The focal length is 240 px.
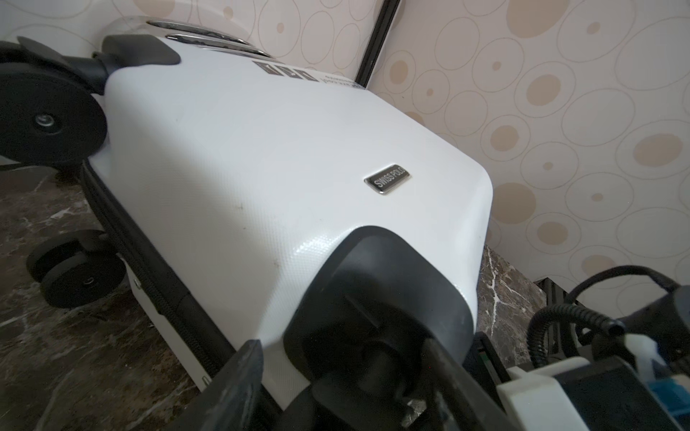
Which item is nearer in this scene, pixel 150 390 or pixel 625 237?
pixel 150 390

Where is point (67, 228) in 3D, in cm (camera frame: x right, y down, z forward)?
(-32.4, 1.5, 28.4)

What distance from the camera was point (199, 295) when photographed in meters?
0.132

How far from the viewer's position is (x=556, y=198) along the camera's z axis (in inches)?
22.66

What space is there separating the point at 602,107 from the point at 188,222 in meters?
0.738

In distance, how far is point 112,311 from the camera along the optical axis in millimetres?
246

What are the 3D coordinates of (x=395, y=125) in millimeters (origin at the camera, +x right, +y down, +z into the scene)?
(58, -91, 263)

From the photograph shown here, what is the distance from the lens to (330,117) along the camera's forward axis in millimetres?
202

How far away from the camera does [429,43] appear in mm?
639

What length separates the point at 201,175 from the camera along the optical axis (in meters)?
0.117

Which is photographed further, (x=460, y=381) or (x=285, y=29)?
(x=285, y=29)

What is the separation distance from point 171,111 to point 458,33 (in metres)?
0.701

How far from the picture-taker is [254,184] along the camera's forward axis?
11.5 centimetres

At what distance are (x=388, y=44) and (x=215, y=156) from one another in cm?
75.2

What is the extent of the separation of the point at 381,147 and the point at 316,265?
0.131 metres

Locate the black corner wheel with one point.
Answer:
[372, 372]

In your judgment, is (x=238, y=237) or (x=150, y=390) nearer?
(x=238, y=237)

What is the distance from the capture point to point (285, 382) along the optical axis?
10.7 cm
